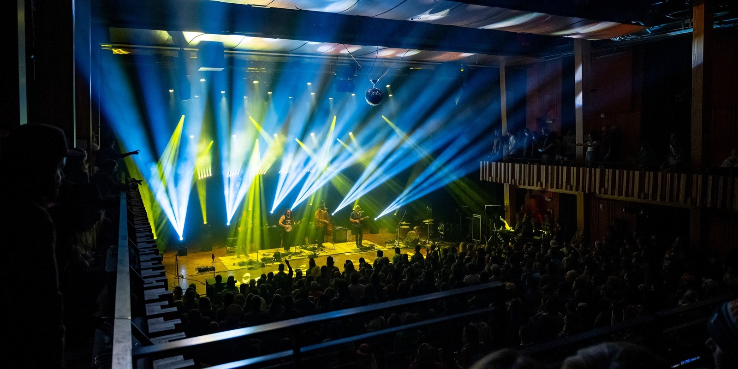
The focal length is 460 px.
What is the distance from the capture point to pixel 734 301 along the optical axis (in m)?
1.49

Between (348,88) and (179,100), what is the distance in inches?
207

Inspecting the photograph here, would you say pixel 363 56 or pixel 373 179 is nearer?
pixel 363 56

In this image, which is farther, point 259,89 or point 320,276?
point 259,89

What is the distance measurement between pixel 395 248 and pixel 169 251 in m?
8.20

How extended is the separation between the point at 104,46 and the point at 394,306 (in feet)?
36.8

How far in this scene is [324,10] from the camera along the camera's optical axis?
26.4ft

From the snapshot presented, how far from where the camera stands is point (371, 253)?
45.9ft

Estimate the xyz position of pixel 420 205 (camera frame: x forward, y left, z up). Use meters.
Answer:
(17.20, -1.93, -0.77)

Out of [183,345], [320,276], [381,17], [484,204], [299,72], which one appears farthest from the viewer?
[484,204]

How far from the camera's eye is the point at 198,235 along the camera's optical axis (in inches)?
567

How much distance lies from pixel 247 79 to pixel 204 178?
343 cm

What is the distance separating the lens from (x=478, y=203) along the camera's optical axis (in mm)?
16672

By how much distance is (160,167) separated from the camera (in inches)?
531

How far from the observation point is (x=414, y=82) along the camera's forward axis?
16.1 metres

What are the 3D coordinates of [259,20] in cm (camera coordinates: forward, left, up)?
(832, 199, 297)

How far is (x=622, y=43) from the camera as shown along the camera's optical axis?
11.6 metres

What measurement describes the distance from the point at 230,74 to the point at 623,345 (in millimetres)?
13546

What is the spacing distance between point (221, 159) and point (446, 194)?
26.6 feet

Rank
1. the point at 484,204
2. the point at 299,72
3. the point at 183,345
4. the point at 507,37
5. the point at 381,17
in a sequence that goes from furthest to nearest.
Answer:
the point at 484,204
the point at 299,72
the point at 507,37
the point at 381,17
the point at 183,345

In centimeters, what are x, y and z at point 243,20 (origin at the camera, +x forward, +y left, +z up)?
(822, 226, 293)

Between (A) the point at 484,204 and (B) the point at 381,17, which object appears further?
(A) the point at 484,204

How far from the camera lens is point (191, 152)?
45.7ft
